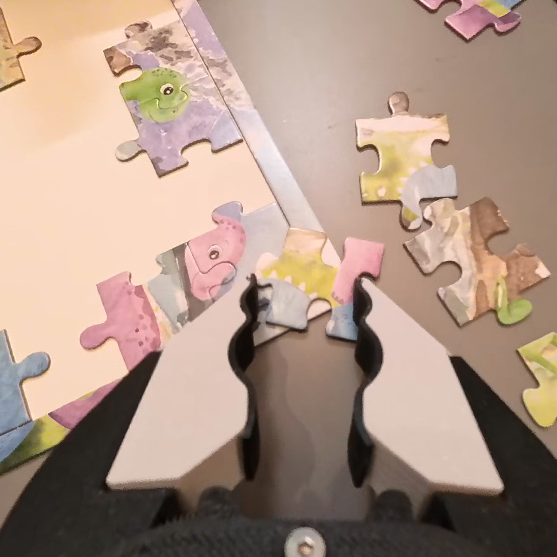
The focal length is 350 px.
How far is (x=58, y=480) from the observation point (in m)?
0.06

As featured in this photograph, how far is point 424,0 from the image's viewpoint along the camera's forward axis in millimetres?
201

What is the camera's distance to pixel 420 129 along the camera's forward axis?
175 mm

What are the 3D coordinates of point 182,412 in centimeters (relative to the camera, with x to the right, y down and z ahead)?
(-2.0, 3.0, 7.5)

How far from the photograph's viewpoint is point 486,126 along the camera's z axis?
0.562 ft

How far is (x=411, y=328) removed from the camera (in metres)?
0.10

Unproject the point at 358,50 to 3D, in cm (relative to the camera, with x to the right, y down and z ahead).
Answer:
(4.5, -12.1, 19.7)

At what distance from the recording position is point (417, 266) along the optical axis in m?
0.15

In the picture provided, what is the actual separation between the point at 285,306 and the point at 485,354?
3.47 inches

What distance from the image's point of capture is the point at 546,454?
0.197 feet

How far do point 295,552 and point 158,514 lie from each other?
24 mm

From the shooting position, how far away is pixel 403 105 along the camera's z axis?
18.1 cm

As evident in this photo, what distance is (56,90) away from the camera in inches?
8.52

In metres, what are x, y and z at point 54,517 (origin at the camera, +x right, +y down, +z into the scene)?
(-0.037, 0.040, 0.057)
